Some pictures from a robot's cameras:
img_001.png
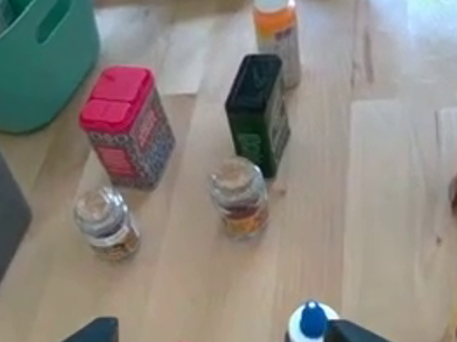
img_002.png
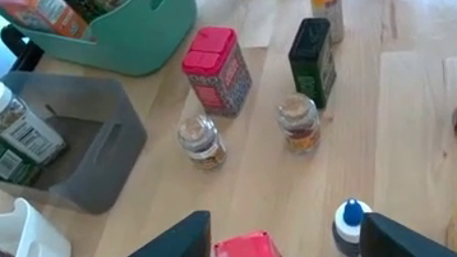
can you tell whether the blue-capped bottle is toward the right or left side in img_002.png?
right

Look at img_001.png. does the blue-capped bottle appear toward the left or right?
right

